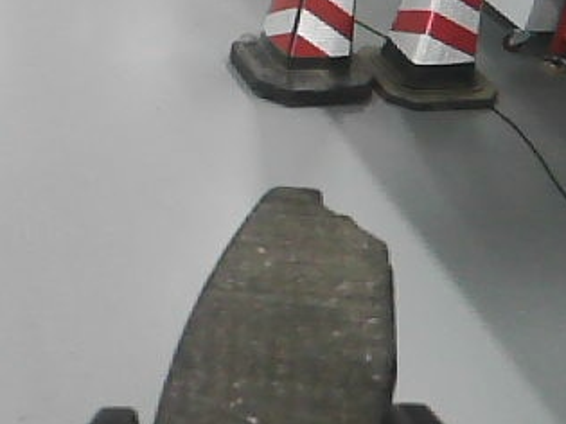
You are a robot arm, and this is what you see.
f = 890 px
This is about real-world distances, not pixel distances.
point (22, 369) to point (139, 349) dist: 0.20 metres
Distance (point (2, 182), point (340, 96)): 0.98 metres
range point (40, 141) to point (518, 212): 1.15 metres
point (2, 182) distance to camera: 1.91 metres
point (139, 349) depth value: 1.55 metres
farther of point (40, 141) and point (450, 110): point (450, 110)
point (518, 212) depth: 2.16 metres
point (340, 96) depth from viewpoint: 2.47 metres
